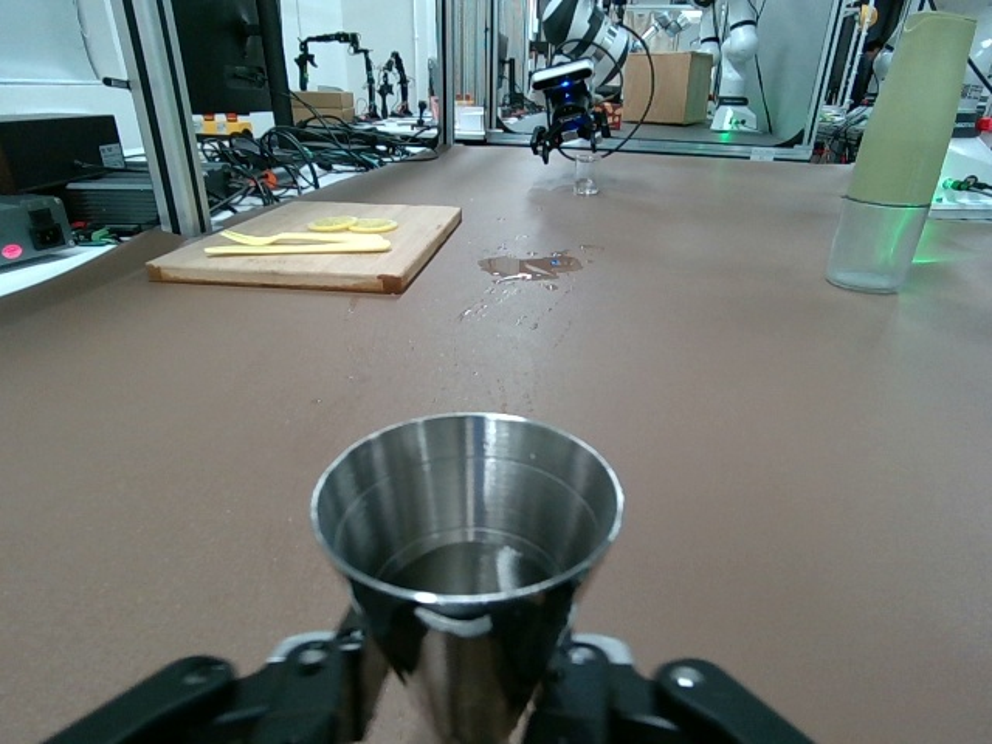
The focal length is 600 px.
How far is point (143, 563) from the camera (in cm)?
23.4
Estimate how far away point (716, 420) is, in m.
0.348
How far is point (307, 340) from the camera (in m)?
0.436
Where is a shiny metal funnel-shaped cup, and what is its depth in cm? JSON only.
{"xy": [467, 526], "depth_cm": 11.7}
